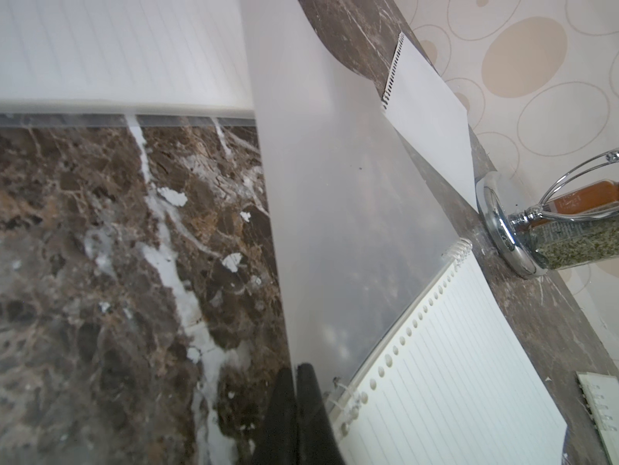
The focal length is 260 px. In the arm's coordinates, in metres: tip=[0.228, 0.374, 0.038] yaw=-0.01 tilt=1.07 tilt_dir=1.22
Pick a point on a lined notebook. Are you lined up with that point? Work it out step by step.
Lined notebook: pixel (447, 398)
Where the gripper would land if lowered straight down: (266, 380)
Error right in the image ~ 0.123 m
Error up in the image ~ -0.007 m
Image right, in the arm's axes = (cos(yaw), sin(yaw)) = (cos(-0.01), sin(-0.01)) = (1.000, -0.010)
Image up, in the arm's axes = (-sin(yaw), cos(yaw)) = (0.010, 1.000)
Move = error right * image right + error up * image up = 0.123 * (1.000, -0.010) + (-0.007) * (0.010, 1.000) = (0.123, -0.008) m
New position = tip + move = (0.228, 0.374) + (0.123, -0.008) = (0.351, 0.366) m
Length of the move = sqrt(0.123**2 + (-0.008)**2) = 0.123 m
Lined up (within 0.02 m)? 0.123 >= 0.02, so no
